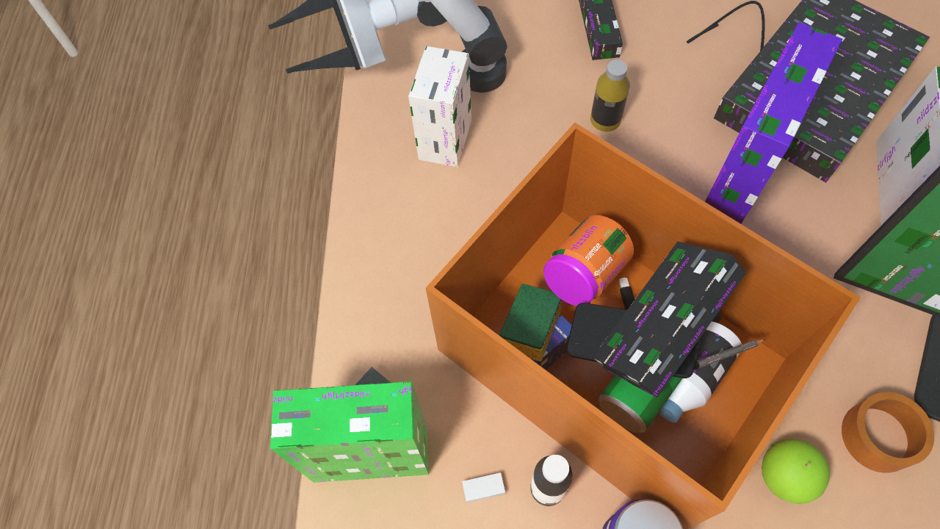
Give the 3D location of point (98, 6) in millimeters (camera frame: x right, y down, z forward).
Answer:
(-1202, -832, 2411)

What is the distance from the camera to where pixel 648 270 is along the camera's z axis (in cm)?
111.5

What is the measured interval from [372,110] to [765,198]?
652 mm

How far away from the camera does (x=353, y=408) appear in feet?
2.684

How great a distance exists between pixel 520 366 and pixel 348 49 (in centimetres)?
57.1

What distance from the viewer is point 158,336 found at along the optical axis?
6.266 feet

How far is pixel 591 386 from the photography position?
1.040 meters

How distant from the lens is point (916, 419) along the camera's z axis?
973 mm

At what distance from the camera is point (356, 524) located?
972 millimetres

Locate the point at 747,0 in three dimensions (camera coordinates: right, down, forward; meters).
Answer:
(0.500, -0.475, 1.343)

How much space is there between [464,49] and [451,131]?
225 millimetres

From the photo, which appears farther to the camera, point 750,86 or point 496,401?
point 750,86

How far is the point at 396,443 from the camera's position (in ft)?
2.678

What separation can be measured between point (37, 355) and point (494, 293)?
139.9 centimetres

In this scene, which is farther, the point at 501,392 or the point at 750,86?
the point at 750,86

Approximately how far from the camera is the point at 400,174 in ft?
3.949

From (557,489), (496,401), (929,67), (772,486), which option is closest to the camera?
(557,489)
